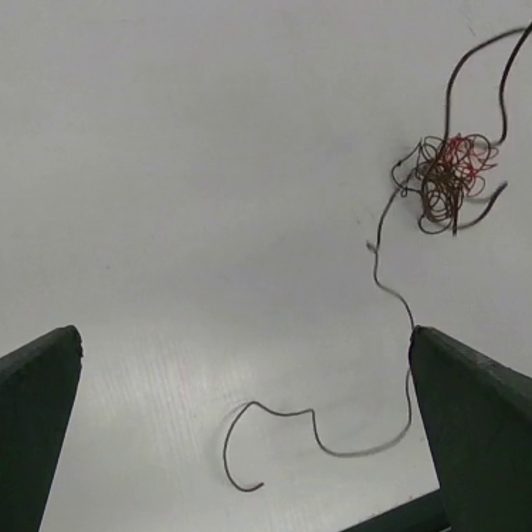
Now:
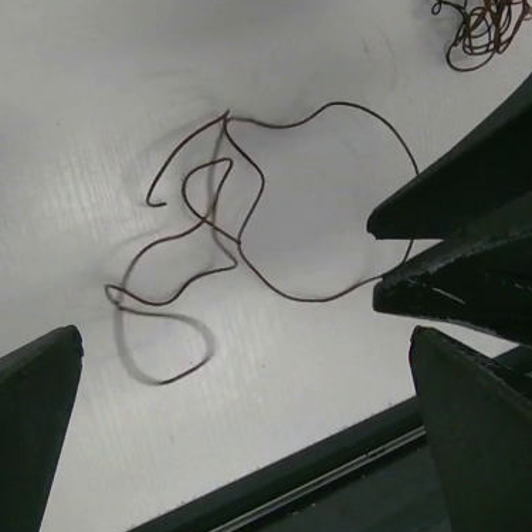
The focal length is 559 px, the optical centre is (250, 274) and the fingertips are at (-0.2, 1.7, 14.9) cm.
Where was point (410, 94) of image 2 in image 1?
[396, 251]
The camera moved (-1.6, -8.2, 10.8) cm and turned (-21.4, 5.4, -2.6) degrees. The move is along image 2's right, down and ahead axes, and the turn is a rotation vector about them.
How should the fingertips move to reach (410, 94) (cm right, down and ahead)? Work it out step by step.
In image 1: (396, 251)
Lens distortion: small
Without the rotation = (396, 251) rotated by (21.4, -5.4, 2.6) degrees = (357, 37)
Shift in y = 37 - 94 = -57 px
Pixels from centre = 37 - 274 = -237 px
Depth = (focal length * move down - pixels from centre * move ahead) / shift = (559 * (-8.2) - (-237) * 10.8) / (-57) = (-4583.8 - (-2559.6)) / (-57) = -2024.2 / (-57) = 35.5 cm
Right of the camera = (x - centre x) * depth / focal length = (410 - 250) * 35.5 / 559 = 10.2 cm
Down from the camera = (y - centre y) * depth / focal length = (94 - 274) * 35.5 / 559 = -11.4 cm
Offset = (right, down, depth) - fingertips = (10.2, -11.4, 35.5) - (-0.2, 1.7, 14.9) = (10.4, -13.1, 20.6) cm
Would closing now pinch that exact spot? no
